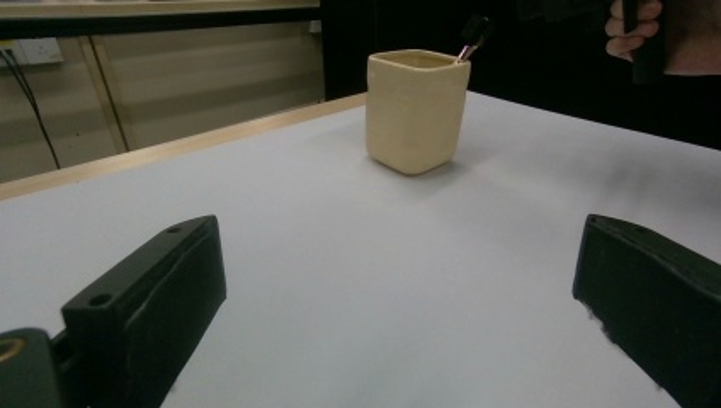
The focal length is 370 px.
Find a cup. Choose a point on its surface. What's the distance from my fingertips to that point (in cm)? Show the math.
Where the fingertips would meet: at (392, 229), depth ≈ 11.4 cm
Cup: at (415, 109), depth ≈ 34.5 cm
Forward = object depth - fingertip depth = 34.5 - 11.4 = 23.1 cm
Right of the fingertips ≈ 4.1 cm
Down from the fingertips ≈ -9.6 cm
Total distance = sqrt(forward^2 + right^2 + down^2) = sqrt(23.1^2 + 4.1^2 + (-9.6)^2) = 25.3 cm
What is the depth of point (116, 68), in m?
1.253
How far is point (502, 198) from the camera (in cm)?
35.8
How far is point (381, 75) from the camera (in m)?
0.353
